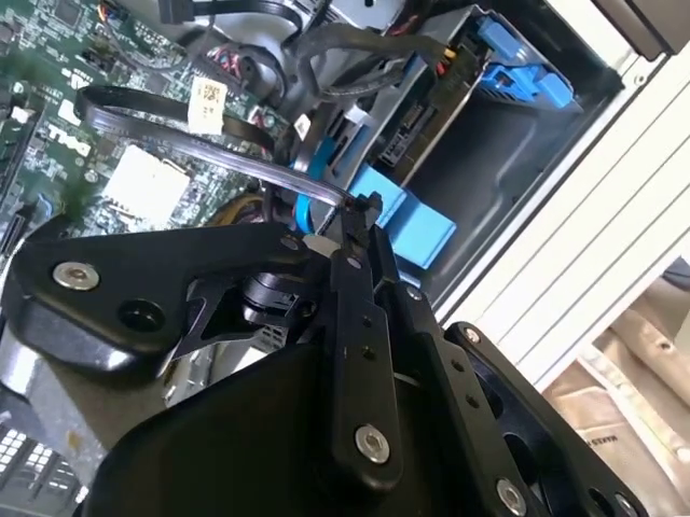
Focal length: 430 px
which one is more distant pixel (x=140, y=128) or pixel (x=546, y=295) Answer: pixel (x=546, y=295)
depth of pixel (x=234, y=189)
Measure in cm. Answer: around 31.0 centimeters
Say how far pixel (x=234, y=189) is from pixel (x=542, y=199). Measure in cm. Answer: around 21.0 centimeters
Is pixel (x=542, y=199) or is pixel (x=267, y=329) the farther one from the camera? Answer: pixel (x=542, y=199)
